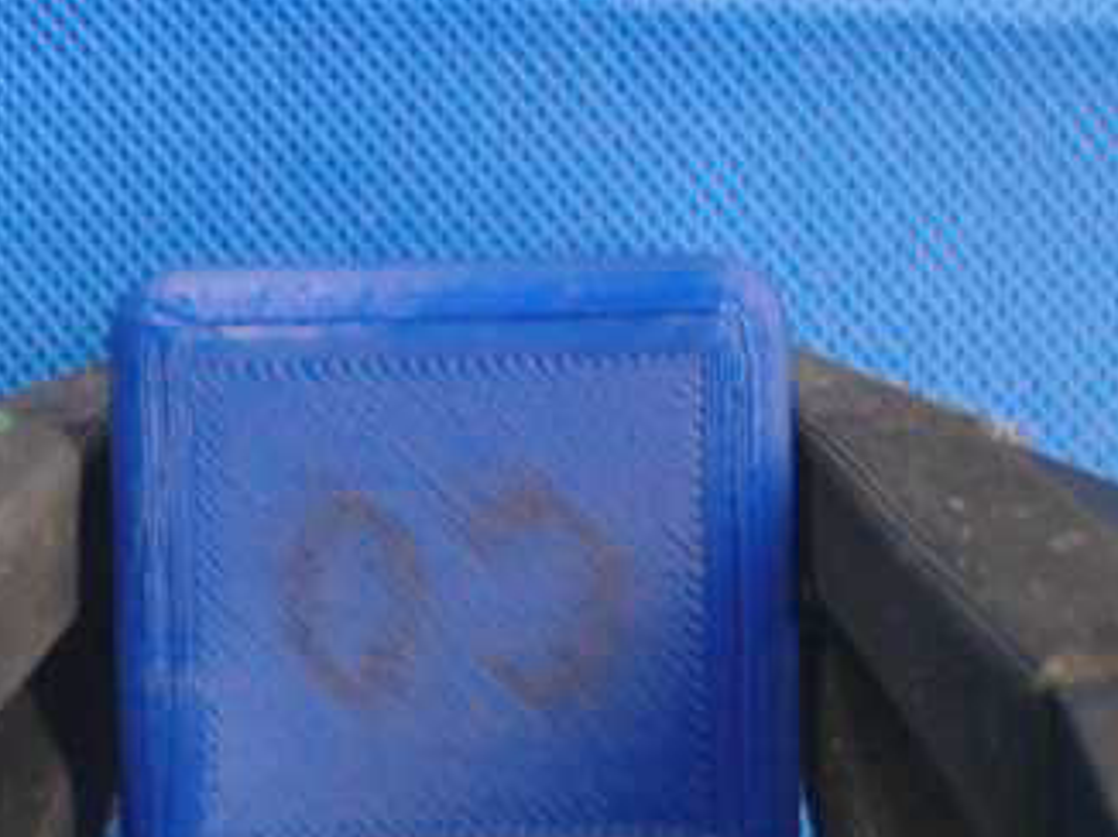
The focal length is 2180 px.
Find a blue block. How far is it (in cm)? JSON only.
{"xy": [447, 571], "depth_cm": 13.3}
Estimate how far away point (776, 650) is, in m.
0.13
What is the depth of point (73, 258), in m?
0.17
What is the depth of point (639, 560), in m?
0.13
